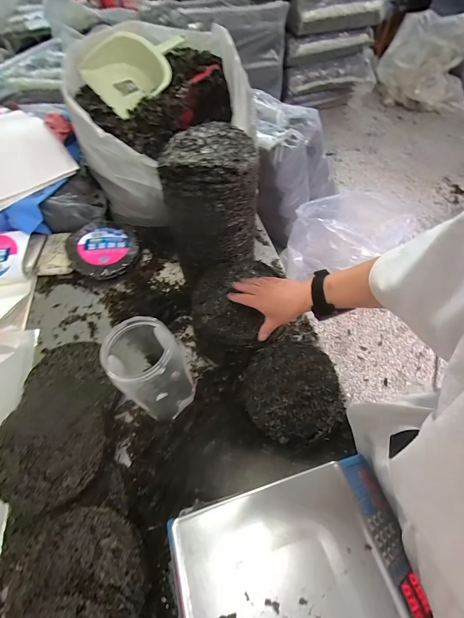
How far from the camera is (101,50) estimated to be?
2.921 feet

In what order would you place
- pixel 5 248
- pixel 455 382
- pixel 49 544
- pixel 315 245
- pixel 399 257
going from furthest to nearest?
pixel 315 245 → pixel 5 248 → pixel 49 544 → pixel 399 257 → pixel 455 382

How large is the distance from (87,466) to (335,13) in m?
2.977

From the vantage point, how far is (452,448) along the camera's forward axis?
0.700ft

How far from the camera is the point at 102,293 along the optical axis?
79.5cm

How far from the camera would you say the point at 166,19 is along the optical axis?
1960 millimetres

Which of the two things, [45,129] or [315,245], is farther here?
[315,245]

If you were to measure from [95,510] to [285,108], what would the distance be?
1533 mm

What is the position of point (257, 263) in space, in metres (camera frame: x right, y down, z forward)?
(0.058, -0.104, 0.654)

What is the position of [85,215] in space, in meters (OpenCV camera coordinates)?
(-0.445, -0.284, 0.867)

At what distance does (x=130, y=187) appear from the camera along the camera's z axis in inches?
31.13

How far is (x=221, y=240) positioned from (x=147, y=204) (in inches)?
12.65

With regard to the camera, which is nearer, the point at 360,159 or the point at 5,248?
the point at 5,248

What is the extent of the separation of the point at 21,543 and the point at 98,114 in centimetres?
105.5

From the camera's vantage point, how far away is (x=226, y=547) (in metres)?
0.335

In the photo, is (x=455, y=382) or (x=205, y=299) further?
(x=205, y=299)

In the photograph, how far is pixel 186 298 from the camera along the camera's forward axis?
775mm

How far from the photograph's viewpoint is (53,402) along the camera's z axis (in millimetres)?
549

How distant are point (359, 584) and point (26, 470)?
527 mm

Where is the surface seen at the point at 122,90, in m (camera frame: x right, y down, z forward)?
(-0.365, -0.724, 0.949)

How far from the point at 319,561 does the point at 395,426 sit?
20.3 centimetres

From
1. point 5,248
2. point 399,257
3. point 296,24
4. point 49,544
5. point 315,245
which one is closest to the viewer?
point 399,257

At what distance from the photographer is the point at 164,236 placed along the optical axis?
88.0 centimetres
